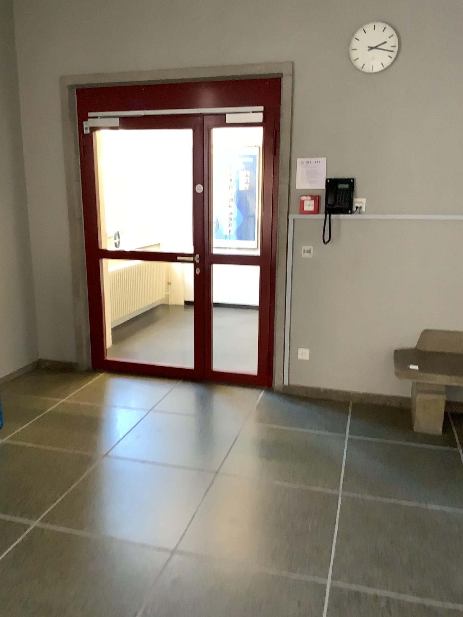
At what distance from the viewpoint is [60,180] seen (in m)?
4.32

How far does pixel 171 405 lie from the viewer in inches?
152

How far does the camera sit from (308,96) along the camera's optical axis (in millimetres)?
3637

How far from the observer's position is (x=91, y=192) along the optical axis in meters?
4.29

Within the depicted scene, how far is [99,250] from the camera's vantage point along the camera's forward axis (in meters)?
4.37

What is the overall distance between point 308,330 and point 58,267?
224 centimetres

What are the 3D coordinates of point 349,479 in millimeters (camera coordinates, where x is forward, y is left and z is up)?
(2877, -668, -997)

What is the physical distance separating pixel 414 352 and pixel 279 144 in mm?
1771

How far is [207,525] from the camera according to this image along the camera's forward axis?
2.48 m

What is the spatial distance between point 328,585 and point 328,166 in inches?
106

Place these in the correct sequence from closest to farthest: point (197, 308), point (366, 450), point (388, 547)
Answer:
point (388, 547) → point (366, 450) → point (197, 308)

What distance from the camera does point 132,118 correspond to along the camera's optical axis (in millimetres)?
4004

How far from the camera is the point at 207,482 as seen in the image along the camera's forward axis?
285 centimetres

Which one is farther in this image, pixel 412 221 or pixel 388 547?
pixel 412 221

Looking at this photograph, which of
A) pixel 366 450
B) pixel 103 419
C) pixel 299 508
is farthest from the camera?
pixel 103 419

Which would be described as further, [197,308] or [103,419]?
[197,308]

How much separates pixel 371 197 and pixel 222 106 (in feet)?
4.28

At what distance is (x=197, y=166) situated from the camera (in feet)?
13.1

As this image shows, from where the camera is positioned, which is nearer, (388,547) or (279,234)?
(388,547)

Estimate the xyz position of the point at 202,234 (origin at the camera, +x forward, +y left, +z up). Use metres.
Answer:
(4.10, 0.22, 0.54)

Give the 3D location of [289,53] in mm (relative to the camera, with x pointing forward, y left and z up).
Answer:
(3611, -414, 1750)

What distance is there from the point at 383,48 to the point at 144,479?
10.3 ft

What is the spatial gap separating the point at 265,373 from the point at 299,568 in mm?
2087
